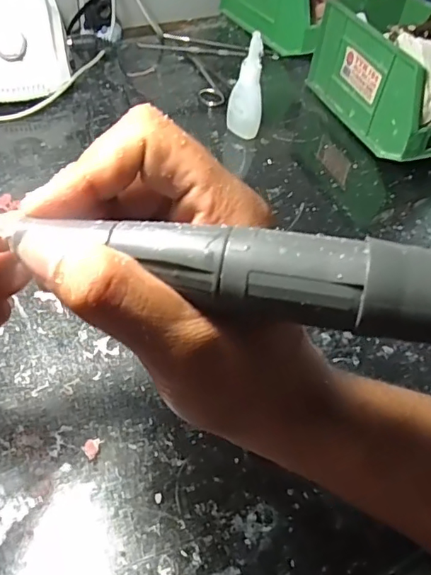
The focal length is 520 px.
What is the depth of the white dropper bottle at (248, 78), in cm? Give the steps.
Edge pixels: (253, 31), (251, 139)
Actual size ≈ 9.3 cm
Size in pixels = √((253 - 251)² + (139 - 31)²) = 108 px
Depth = focal length · actual size / size in pixels = 520 · 9.3 / 108 = 44.8 cm
